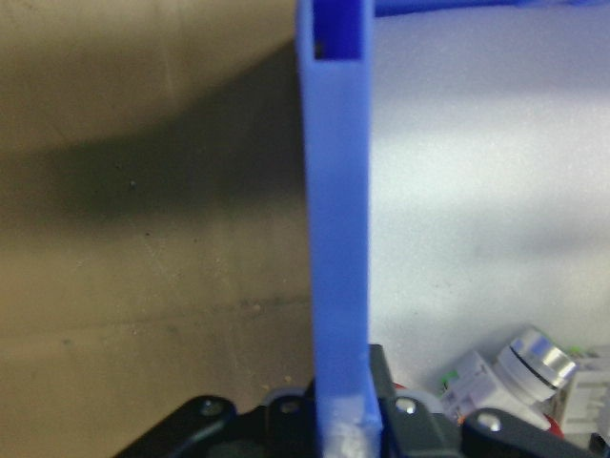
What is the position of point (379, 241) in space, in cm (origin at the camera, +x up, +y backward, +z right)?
(-0.7, -23.4, 3.8)

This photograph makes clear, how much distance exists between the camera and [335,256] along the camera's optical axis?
90 millimetres

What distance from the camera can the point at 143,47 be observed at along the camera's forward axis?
0.201m

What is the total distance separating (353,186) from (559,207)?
19.5 cm

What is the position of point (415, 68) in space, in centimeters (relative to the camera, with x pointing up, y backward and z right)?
(7.6, -20.7, 5.0)

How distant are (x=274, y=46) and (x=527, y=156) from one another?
0.137 metres

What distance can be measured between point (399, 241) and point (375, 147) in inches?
2.07

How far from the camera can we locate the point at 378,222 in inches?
9.07

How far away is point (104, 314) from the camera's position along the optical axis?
239 millimetres

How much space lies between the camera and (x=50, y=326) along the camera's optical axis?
0.240 m

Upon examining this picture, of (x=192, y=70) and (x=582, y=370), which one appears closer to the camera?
(x=192, y=70)

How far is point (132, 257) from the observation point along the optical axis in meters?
0.231

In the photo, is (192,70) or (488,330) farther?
(488,330)

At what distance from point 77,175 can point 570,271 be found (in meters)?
0.266

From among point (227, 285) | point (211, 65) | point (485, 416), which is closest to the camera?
point (485, 416)

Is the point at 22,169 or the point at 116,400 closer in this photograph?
the point at 22,169

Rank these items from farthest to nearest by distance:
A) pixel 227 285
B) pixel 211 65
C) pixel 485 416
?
pixel 227 285, pixel 211 65, pixel 485 416

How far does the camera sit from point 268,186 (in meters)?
0.224

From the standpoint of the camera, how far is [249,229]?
23.0 cm

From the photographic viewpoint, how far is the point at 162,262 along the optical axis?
0.233m

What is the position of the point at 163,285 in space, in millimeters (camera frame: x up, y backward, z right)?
(-30, -237, -78)

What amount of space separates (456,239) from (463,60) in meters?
0.090

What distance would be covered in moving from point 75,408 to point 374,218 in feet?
0.670
